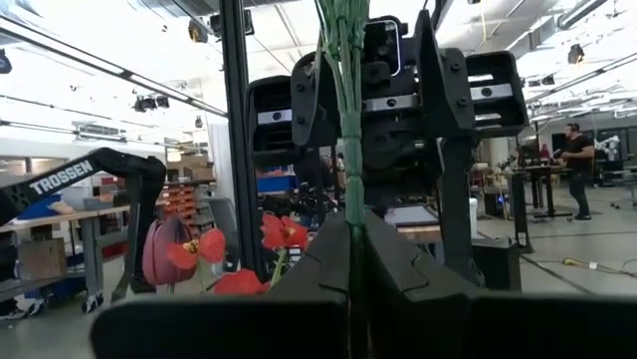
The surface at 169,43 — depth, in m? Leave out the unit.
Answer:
3.722
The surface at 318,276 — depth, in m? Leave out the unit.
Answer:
0.066
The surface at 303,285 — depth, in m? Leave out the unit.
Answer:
0.063
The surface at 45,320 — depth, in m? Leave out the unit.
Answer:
2.926
